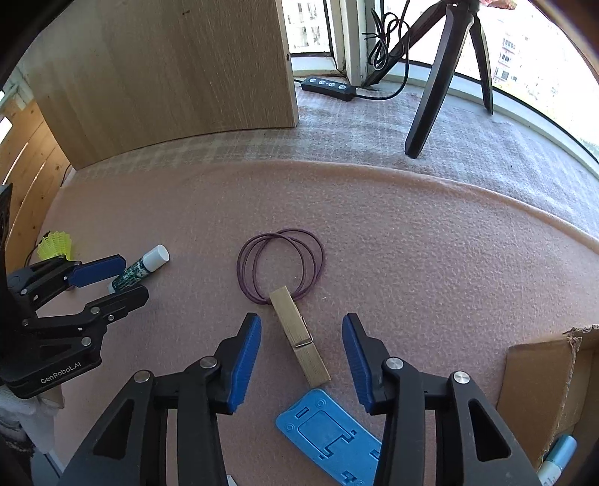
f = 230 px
For this image, determine the depth of the wooden clothespin at (299, 336). Measure in meters. Reply in plain English. From the lens, the wooden clothespin at (299, 336) is about 0.120 m away.
What distance separates the blue plastic holder at (329, 434) from the camera in meters? Reply in plain English. From the lens, the blue plastic holder at (329, 434) is about 0.102 m away.
Compute the depth of the green tube at (140, 267) in camera coordinates. Measure in meters. Reply in plain English. The estimated depth of the green tube at (140, 267) from the camera is 0.152 m.
I'd like to know which is nearer the camera: pixel (240, 195) or the pink blanket at (411, 262). Reply in plain English. Looking at pixel (240, 195) and the pink blanket at (411, 262), the camera sits closer to the pink blanket at (411, 262).
which one is more distant pixel (444, 166) or pixel (263, 412)
Reply in plain English. Comparing pixel (263, 412) and pixel (444, 166), the more distant object is pixel (444, 166).
Camera-to-pixel (235, 267) range in meters? Reply in plain English. Pixel (235, 267) sits 0.154 m from the camera.
Does pixel (483, 348) or pixel (381, 121) sit farther from the camera? Reply in plain English. Of pixel (483, 348) and pixel (381, 121), the camera is farther from pixel (381, 121).
Estimate, in the real 3D scene, the distance from the pink blanket at (411, 262) to the wooden clothespin at (299, 336). Measure in meters. Reply in plain English. Going straight from the pink blanket at (411, 262) to the wooden clothespin at (299, 336) covers 0.083 m.
